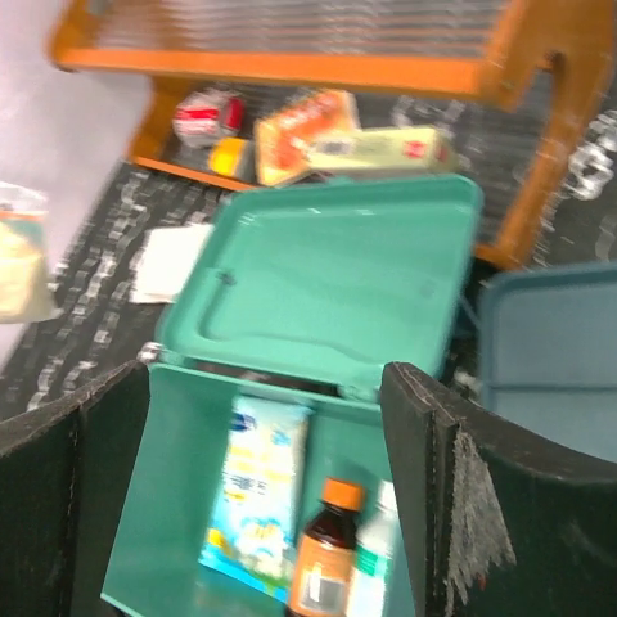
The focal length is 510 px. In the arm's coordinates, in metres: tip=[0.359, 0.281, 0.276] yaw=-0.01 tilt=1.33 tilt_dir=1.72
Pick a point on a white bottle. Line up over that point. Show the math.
White bottle: pixel (377, 536)
Spot straight below the gripper: (470, 460)
Offset right in the picture ≈ -0.057 m
Offset up in the picture ≈ -0.048 m
Picture right, in the arm's axes = (cos(yaw), sin(yaw)) = (cos(-0.01), sin(-0.01)) = (1.000, -0.010)
Picture up, in the arm's axes = (-sin(yaw), cos(yaw)) = (0.010, 1.000)
Move = offset right × picture right + offset up × picture up = -0.057 × (1.000, -0.010) + (-0.048) × (0.010, 1.000) = (-0.057, -0.047) m
New position = tip + move = (0.359, 0.281) + (-0.057, -0.047) = (0.302, 0.234) m
Distance to move = √((-0.057)² + (-0.047)²) = 0.074 m
Already lined up (within 0.02 m)? 0.074 ≥ 0.02, so no
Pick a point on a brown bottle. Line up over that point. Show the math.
Brown bottle: pixel (325, 555)
Spot straight below the gripper: (470, 460)
Offset right in the picture ≈ -0.094 m
Offset up in the picture ≈ -0.060 m
Picture right, in the arm's axes = (cos(yaw), sin(yaw)) = (cos(-0.01), sin(-0.01)) = (1.000, -0.010)
Picture up, in the arm's axes = (-sin(yaw), cos(yaw)) = (0.010, 1.000)
Move = offset right × picture right + offset up × picture up = -0.094 × (1.000, -0.010) + (-0.060) × (0.010, 1.000) = (-0.095, -0.059) m
New position = tip + move = (0.359, 0.281) + (-0.095, -0.059) = (0.264, 0.222) m
Distance to move = √((-0.095)² + (-0.059)²) = 0.112 m
Already lined up (within 0.02 m)? 0.112 ≥ 0.02, so no
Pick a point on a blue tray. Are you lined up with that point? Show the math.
Blue tray: pixel (591, 350)
Spot straight below the gripper: (470, 460)
Offset right in the picture ≈ 0.088 m
Offset up in the picture ≈ 0.064 m
Picture right, in the arm's axes = (cos(yaw), sin(yaw)) = (cos(-0.01), sin(-0.01)) = (1.000, -0.010)
Picture up, in the arm's axes = (-sin(yaw), cos(yaw)) = (0.010, 1.000)
Move = offset right × picture right + offset up × picture up = 0.088 × (1.000, -0.010) + 0.064 × (0.010, 1.000) = (0.089, 0.063) m
New position = tip + move = (0.359, 0.281) + (0.089, 0.063) = (0.448, 0.344) m
Distance to move = √(0.089² + 0.063²) = 0.109 m
Lined up (within 0.02 m)? 0.109 ≥ 0.02, so no
